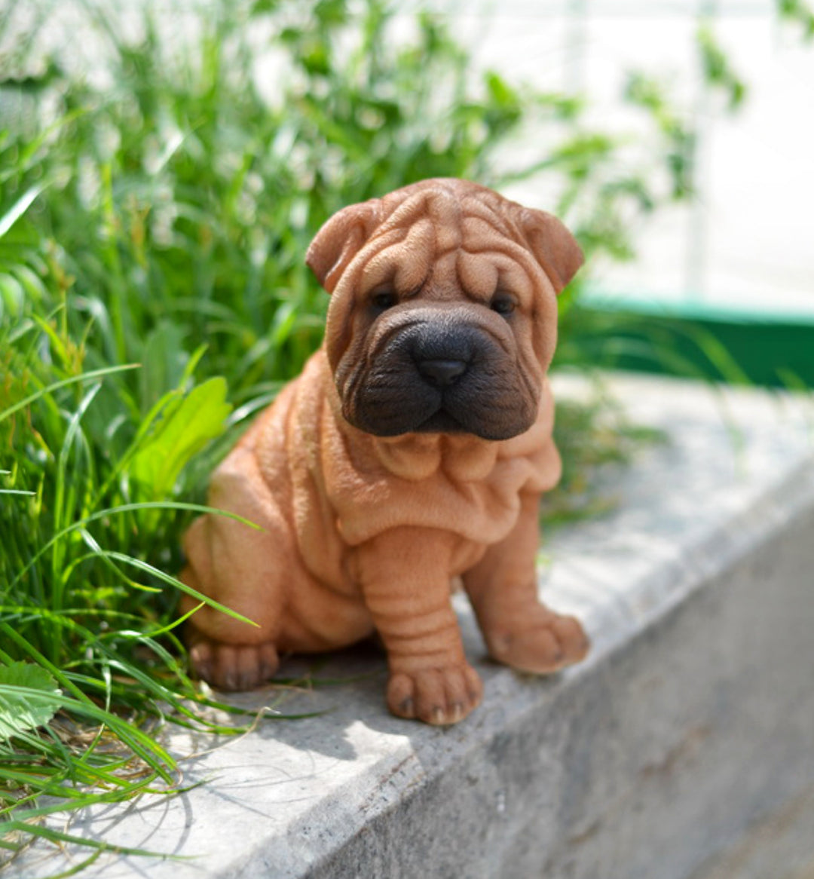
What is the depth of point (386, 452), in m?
0.501
